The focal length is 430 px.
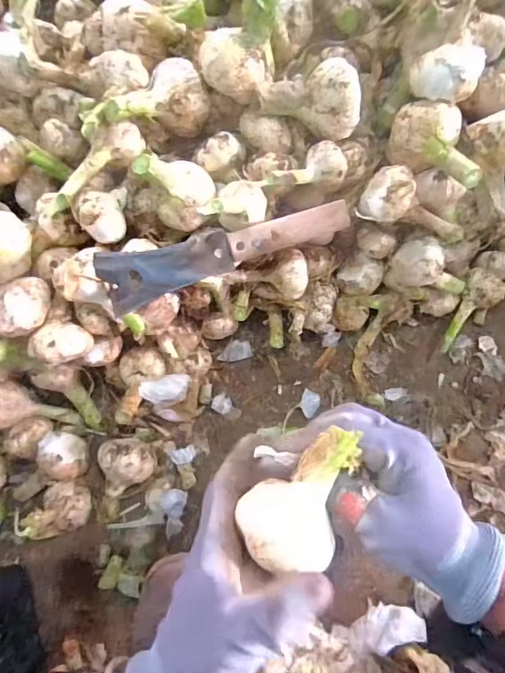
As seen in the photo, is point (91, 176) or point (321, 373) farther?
point (321, 373)

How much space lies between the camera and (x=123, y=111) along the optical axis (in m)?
0.385

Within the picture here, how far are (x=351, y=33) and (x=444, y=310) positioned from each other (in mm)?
299

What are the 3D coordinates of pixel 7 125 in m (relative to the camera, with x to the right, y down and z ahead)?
(-0.256, -0.221, 0.454)

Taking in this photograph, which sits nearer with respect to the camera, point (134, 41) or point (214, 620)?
point (214, 620)

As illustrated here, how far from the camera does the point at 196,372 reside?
1.620 feet

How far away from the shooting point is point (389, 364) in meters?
0.522

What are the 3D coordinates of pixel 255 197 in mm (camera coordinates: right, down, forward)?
(3, -129, 402)

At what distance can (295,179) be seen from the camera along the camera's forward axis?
1.308ft

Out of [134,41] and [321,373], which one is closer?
[134,41]

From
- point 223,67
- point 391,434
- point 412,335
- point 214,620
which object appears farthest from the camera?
point 412,335

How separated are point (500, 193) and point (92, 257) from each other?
0.395 meters

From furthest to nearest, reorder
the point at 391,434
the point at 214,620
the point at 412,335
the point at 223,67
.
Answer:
the point at 412,335 → the point at 223,67 → the point at 391,434 → the point at 214,620

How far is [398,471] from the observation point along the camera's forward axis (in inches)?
9.90

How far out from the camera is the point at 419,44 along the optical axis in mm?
402

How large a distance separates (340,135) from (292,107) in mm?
51

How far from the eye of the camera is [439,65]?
36.9 cm

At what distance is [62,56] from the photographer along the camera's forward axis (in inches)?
18.98

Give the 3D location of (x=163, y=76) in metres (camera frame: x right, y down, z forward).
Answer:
(-0.084, -0.246, 0.411)

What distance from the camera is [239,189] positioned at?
15.52 inches

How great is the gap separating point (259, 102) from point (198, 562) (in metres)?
0.379

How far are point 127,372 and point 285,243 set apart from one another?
0.224 m

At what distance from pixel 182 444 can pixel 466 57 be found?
1.577 ft
